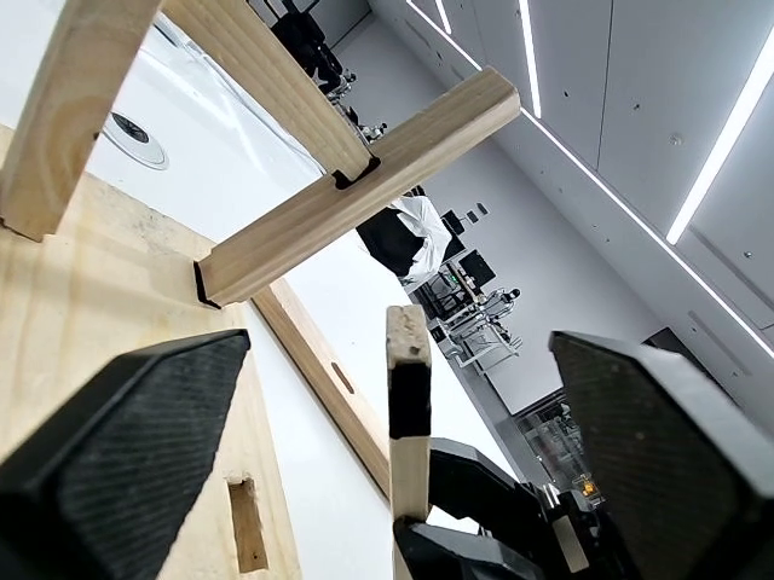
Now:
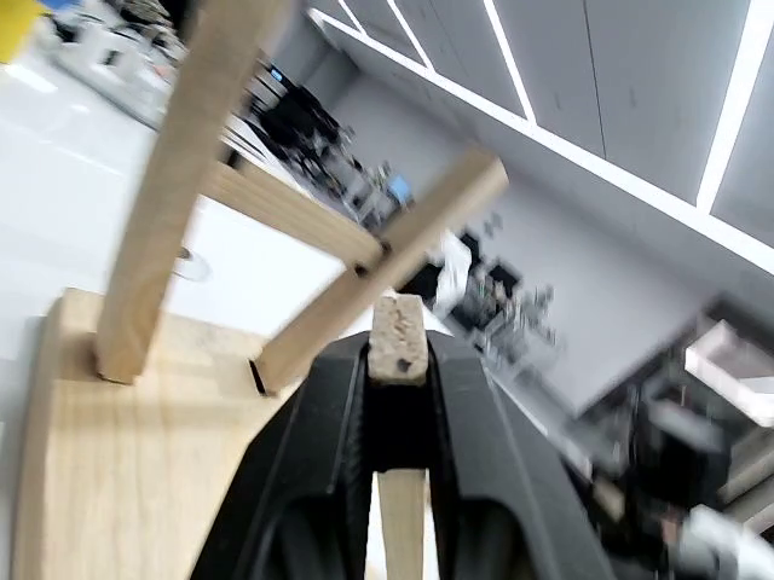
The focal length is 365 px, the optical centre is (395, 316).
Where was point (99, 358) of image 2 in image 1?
[2, 197]
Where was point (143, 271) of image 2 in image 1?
[67, 88]
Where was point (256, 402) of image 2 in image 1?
[193, 309]
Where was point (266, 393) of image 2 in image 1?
[207, 302]
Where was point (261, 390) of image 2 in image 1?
[202, 298]
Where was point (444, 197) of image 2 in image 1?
[451, 121]
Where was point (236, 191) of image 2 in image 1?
[206, 21]
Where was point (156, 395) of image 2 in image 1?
[68, 264]
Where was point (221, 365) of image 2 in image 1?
[159, 257]
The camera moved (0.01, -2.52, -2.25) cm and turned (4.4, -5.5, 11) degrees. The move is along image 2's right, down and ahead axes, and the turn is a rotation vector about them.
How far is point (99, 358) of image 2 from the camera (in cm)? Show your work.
Same point in image 1: (2, 197)
Lens distortion: small
With the camera's turn undone = (2, 197) rotated by (-4.4, 5.5, -11) degrees = (64, 302)
Shift in y = 302 − 358 = -56 px
Pixels from centre = 302 − 316 = -14 px
Depth = (focal length × move down − pixels from centre × move ahead) / shift = (365 × (-2.52) − (-14) × (-2.25)) / (-56) = (-919.8 − 31.5) / (-56) = -951.3 / (-56) = 17.0 cm
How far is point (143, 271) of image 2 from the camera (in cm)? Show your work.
Same point in image 1: (67, 88)
Lens distortion: small
With the camera's turn undone = (67, 88) rotated by (-4.4, 5.5, -11) degrees = (105, 196)
Shift in y = 196 − 271 = -75 px
Pixels from centre = 196 − 316 = -120 px
Depth = (focal length × move down − pixels from centre × move ahead) / shift = (365 × (-2.52) − (-120) × (-2.25)) / (-75) = (-919.8 − 270) / (-75) = -1189.8 / (-75) = 15.9 cm
